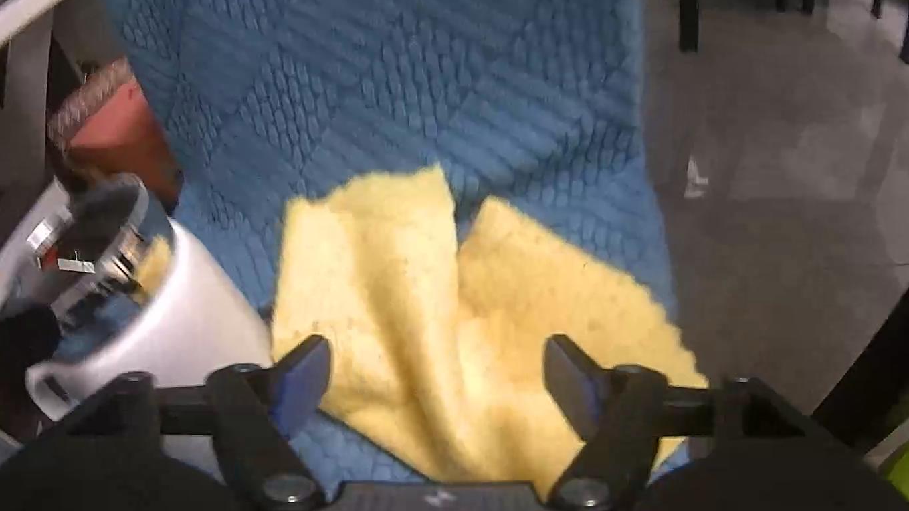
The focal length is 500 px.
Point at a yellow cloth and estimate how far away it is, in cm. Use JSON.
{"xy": [435, 333], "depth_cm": 18.1}
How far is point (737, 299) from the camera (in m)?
0.650
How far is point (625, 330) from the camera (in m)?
0.177
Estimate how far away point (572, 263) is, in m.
0.198
